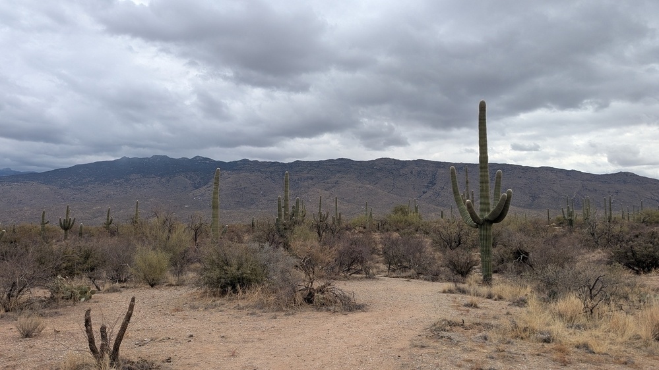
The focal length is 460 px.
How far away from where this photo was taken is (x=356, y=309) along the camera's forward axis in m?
11.4

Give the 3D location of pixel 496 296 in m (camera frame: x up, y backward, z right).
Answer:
(-3.15, -12.99, 4.70)

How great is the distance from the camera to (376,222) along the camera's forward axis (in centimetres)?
4494

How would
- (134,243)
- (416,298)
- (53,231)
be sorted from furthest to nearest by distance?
(53,231), (134,243), (416,298)

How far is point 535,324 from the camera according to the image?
8.52 meters

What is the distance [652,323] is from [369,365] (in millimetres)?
5447

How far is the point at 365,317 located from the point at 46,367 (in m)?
6.19

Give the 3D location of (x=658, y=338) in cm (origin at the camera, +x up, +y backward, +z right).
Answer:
(-267, -802, 571)

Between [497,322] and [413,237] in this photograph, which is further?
[413,237]

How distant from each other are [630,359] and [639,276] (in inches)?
472

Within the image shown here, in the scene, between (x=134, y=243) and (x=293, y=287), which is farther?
(x=134, y=243)

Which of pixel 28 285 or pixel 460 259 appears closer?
pixel 28 285

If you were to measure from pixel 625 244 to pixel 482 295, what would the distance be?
356 inches

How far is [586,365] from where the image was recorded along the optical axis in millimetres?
6836

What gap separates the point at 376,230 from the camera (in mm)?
39812

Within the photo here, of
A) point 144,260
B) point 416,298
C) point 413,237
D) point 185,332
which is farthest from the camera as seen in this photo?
point 413,237

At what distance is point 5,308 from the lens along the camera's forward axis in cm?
1086

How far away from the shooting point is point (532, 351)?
24.4 feet

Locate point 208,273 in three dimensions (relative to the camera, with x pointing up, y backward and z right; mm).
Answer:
(-2564, -13344, -3507)

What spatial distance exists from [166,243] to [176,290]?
7465 mm

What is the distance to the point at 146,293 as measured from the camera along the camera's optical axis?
14320 mm

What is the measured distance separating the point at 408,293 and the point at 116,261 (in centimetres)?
1070

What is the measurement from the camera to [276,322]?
33.1 ft
